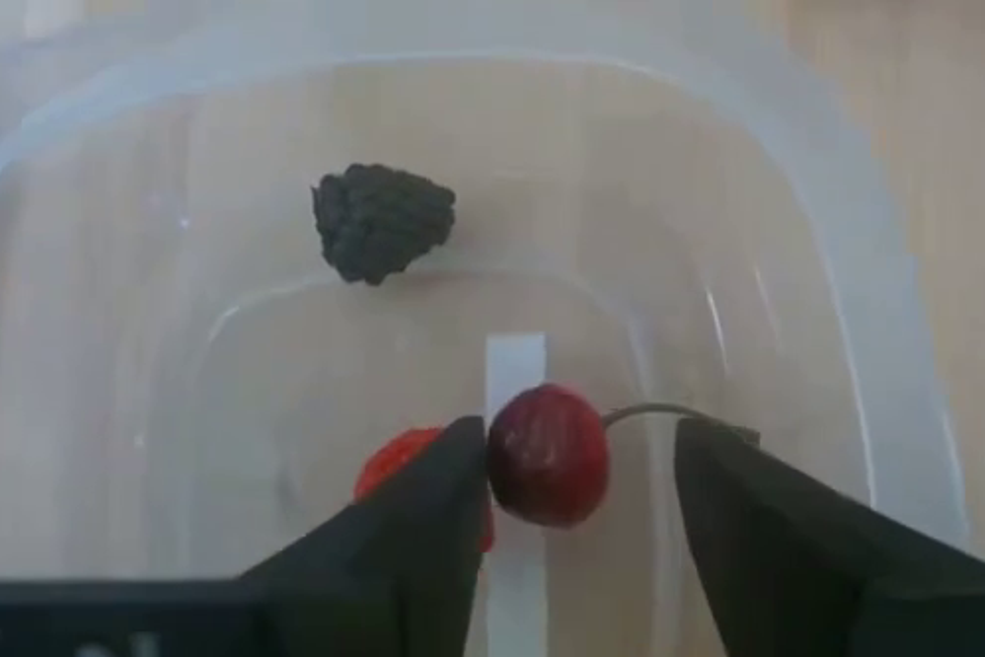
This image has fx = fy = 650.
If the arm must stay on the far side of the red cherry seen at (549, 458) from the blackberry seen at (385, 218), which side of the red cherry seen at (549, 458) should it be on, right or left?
Right
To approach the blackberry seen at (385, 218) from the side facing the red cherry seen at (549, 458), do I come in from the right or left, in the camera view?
Right
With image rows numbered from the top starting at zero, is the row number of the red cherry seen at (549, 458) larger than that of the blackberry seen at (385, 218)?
Yes
